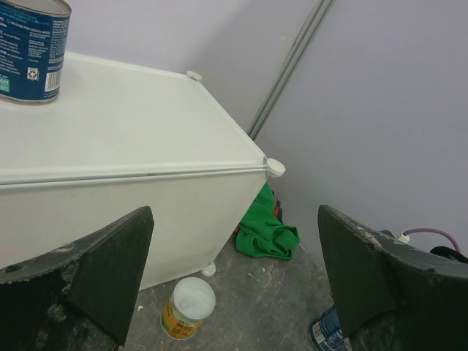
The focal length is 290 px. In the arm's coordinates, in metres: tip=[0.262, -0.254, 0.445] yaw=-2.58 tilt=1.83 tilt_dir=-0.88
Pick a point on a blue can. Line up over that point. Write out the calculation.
Blue can: pixel (29, 51)
Spot straight below the gripper: (164, 328)
Offset right in the picture ≈ -0.215 m
Offset up in the picture ≈ 0.209 m
Picture right, in the arm's axes = (cos(yaw), sin(yaw)) = (cos(-2.58), sin(-2.58)) = (-0.846, -0.533)
Picture up, in the arm's axes = (-sin(yaw), cos(yaw)) = (0.533, -0.846)
Move = offset right · picture right + offset up · picture up = -0.215 · (-0.846, -0.533) + 0.209 · (0.533, -0.846) = (0.293, -0.062) m
Target = tip + move = (0.262, -0.254) + (0.293, -0.062) = (0.555, -0.316) m
Length of the move = √(0.293² + (-0.062)²) = 0.299 m
Lined up before the move (within 0.02 m)? 0.299 ≥ 0.02, so no
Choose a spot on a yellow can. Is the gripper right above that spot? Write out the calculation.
Yellow can: pixel (188, 306)
Spot straight below the gripper: (164, 328)
Offset right in the picture ≈ 0.072 m
Offset up in the picture ≈ 0.157 m
Picture right, in the arm's axes = (cos(yaw), sin(yaw)) = (cos(-2.58), sin(-2.58)) = (-0.846, -0.533)
Picture up, in the arm's axes = (-sin(yaw), cos(yaw)) = (0.533, -0.846)
Move = offset right · picture right + offset up · picture up = 0.072 · (-0.846, -0.533) + 0.157 · (0.533, -0.846) = (0.023, -0.171) m
Target = tip + move = (0.262, -0.254) + (0.023, -0.171) = (0.285, -0.425) m
Length of the move = √(0.023² + (-0.171)²) = 0.173 m
Lined up (within 0.02 m)? 0.173 ≥ 0.02, so no
